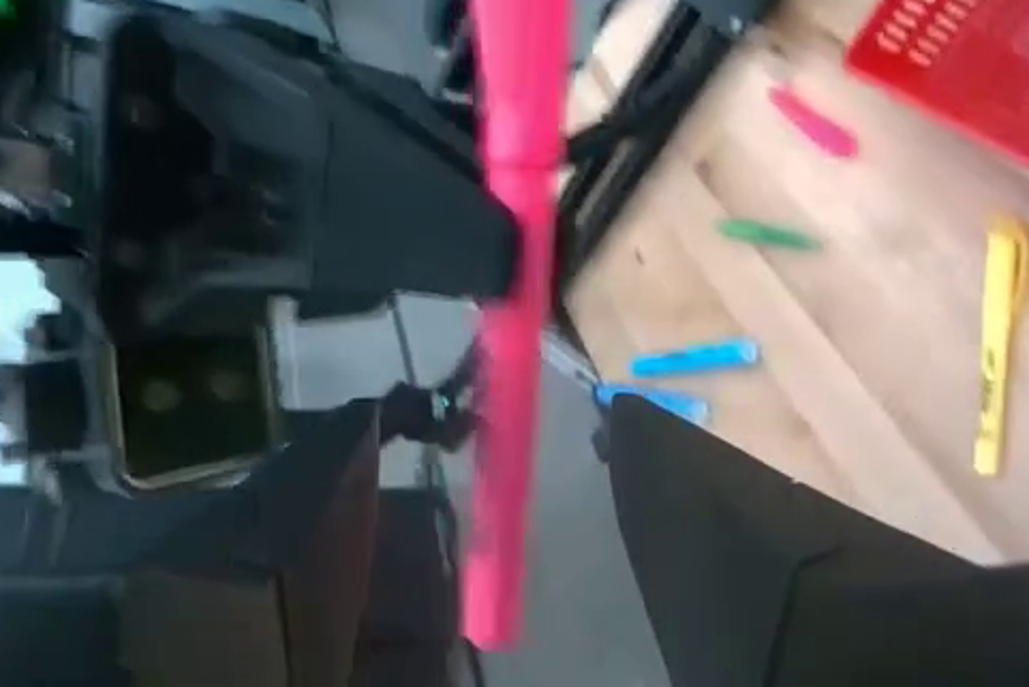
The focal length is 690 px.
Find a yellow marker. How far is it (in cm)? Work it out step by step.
Position in the image: (1006, 260)
Edges: (993, 476), (1010, 218)
Apparent size = sqrt((1010 - 993)^2 + (476 - 218)^2) = 259 px
Physical size ≈ 13.6 cm
Depth = focal length * physical size / apparent size = 690 * 13.6 / 259 = 36.2 cm
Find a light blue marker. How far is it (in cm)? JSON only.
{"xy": [734, 354], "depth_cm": 50.5}
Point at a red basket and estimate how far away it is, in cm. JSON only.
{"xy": [963, 46], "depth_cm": 39.4}
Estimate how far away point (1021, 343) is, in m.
0.354
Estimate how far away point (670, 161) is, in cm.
61.0
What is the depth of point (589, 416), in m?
0.664
